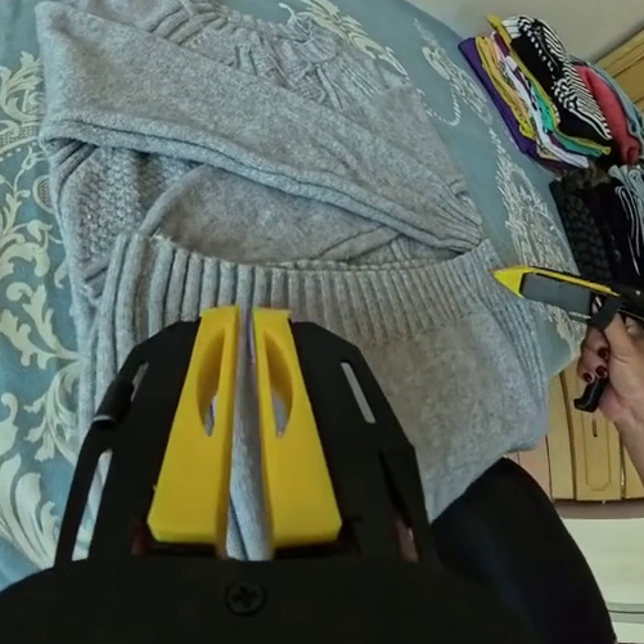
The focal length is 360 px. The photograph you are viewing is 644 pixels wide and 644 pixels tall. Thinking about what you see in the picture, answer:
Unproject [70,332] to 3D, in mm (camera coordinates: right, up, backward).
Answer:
(-149, -6, -179)

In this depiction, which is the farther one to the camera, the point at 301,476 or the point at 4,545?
the point at 4,545

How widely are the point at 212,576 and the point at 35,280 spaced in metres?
0.21

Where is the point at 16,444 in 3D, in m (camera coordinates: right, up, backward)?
(-0.165, -0.070, -0.143)

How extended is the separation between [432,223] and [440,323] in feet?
0.37

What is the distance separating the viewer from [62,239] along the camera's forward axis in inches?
7.42

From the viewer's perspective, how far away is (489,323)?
397mm

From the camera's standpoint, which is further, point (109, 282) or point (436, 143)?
point (436, 143)

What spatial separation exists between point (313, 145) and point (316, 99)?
9.8 centimetres

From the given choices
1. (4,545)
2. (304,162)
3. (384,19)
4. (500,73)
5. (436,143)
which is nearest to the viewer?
(4,545)

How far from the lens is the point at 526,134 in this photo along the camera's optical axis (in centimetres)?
81.3

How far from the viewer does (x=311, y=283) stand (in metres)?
0.26

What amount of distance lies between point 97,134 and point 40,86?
106 millimetres

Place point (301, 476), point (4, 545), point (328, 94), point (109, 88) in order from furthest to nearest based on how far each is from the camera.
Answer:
1. point (328, 94)
2. point (109, 88)
3. point (4, 545)
4. point (301, 476)

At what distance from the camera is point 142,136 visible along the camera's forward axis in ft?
0.69

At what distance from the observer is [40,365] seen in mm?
164

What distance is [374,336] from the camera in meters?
0.29

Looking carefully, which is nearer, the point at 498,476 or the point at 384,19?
the point at 498,476

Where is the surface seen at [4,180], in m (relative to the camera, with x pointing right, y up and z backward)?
(-0.212, 0.101, -0.171)

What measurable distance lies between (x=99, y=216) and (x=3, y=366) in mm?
112

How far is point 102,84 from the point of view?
0.20 metres

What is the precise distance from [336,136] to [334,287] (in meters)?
0.17

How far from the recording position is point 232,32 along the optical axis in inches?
12.88
